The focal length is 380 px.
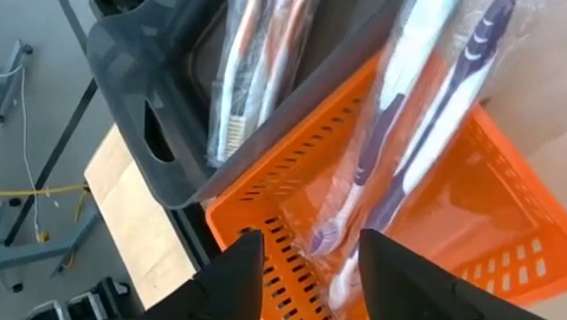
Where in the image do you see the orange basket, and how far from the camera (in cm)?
[507, 254], 17.7 cm

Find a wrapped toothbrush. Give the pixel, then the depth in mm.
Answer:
(411, 125), 157 mm

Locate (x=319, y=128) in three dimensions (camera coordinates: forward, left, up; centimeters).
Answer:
(19.0, -1.7, 1.5)

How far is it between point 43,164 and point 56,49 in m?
0.681

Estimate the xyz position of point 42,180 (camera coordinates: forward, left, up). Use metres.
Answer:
(2.269, 1.468, -0.126)

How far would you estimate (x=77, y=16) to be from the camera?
1926mm

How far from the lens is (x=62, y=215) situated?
2139mm

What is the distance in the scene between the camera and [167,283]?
33.7cm

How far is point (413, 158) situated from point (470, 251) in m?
0.075

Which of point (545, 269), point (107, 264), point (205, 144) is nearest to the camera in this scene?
point (545, 269)

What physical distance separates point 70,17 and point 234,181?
7.161 feet

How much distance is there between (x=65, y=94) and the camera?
6.674 feet

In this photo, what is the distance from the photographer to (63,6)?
1991 mm

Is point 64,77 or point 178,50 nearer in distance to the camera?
point 178,50

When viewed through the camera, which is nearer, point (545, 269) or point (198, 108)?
point (545, 269)

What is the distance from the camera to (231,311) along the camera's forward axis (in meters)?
0.064

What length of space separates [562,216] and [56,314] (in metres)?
1.973

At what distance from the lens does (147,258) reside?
0.353 metres

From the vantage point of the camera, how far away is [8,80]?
89.03 inches
